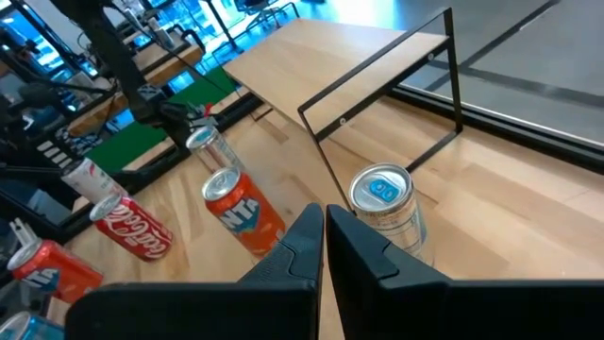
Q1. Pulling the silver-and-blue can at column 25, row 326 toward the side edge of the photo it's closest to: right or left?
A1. Left

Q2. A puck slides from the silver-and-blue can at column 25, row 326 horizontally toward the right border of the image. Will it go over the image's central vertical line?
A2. Yes

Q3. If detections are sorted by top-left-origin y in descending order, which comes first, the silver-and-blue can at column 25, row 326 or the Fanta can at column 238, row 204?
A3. The silver-and-blue can

